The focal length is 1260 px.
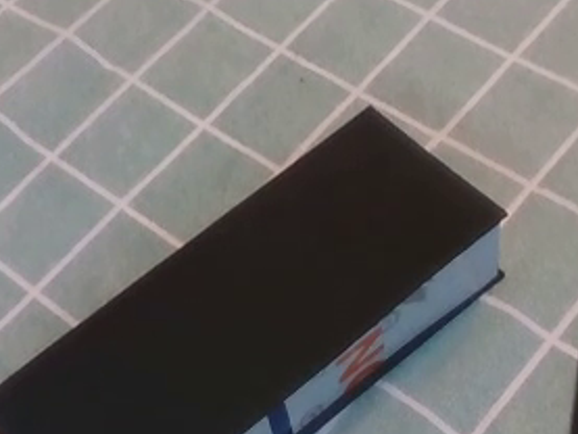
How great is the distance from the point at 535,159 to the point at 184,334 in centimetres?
14.8

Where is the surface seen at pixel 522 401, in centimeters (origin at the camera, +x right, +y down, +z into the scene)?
(7.2, 5.7, 40.1)

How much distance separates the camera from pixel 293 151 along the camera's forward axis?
1.534ft

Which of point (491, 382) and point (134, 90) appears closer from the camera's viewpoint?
point (491, 382)

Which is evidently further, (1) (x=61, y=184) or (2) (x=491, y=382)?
(1) (x=61, y=184)

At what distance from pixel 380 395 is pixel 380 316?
0.04m

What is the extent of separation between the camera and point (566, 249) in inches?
16.77

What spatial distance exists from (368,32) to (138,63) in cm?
9.2

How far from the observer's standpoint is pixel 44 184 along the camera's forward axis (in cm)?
47.7

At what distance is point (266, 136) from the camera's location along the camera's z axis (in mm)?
473

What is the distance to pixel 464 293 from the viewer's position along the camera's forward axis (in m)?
0.41

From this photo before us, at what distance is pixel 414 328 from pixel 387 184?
0.05m

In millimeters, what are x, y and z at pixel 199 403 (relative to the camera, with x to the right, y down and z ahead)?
(-26, 54, 364)

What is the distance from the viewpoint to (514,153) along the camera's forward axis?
449 mm

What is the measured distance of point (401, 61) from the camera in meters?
0.48

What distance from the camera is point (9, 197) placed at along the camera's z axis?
0.48m

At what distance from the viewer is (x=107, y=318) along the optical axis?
37.7 centimetres

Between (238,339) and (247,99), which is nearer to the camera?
(238,339)

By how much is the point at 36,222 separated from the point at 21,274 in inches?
0.89

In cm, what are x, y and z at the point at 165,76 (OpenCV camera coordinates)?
(-4.9, -5.6, 49.4)

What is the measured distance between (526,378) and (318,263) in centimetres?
7.7
